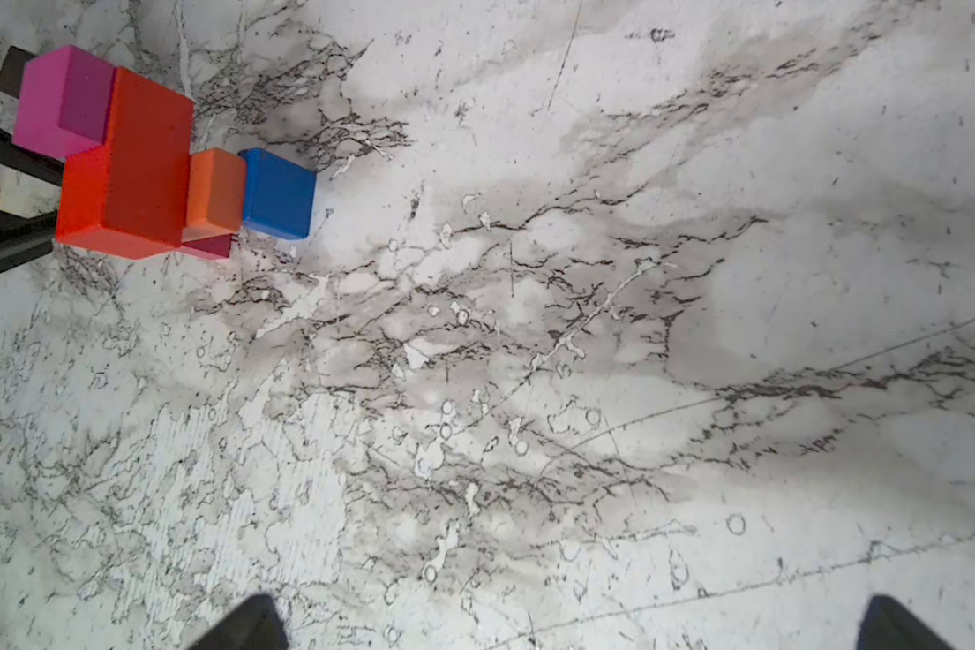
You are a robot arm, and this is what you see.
If you crop this photo a little at a time from the bottom edge, which of the magenta block at pixel [64, 81] or the blue cube at pixel [276, 180] gets cut off first? the blue cube
In the picture, if the orange block at pixel [218, 170] slid a little to the right, would the sideways gap between the orange block at pixel [218, 170] and the magenta block at pixel [64, 81] widen? yes
To keep clear of the magenta block at pixel [64, 81], which way should the gripper head, right or left, from the camera's view? right
Using clock directions with 12 straight ahead, is the blue cube at pixel [276, 180] nearer 9 o'clock or 3 o'clock for someone in front of the camera facing it? 3 o'clock
If y coordinates were measured upward from the bottom edge of the photo, which of the magenta block at pixel [64, 81] or the blue cube at pixel [276, 180] would have the smaller y? the blue cube
For the orange block at pixel [218, 170] to be deleted by the crop, which half of the frame should be trimmed off, left or right? left
